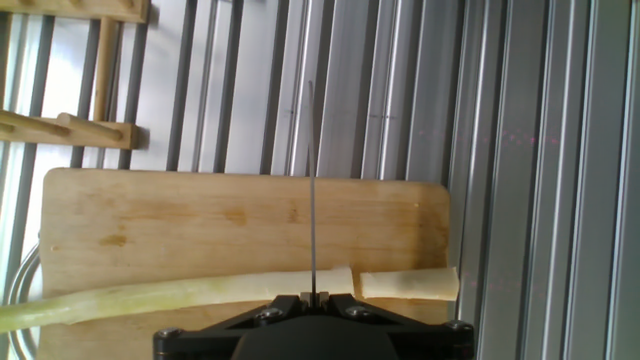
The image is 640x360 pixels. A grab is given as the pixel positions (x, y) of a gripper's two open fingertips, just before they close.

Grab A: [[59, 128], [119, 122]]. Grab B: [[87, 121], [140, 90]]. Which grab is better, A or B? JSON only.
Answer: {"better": "A", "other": "finger_hits_object"}

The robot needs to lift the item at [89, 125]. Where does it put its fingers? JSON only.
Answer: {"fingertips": [[83, 147], [97, 109]]}

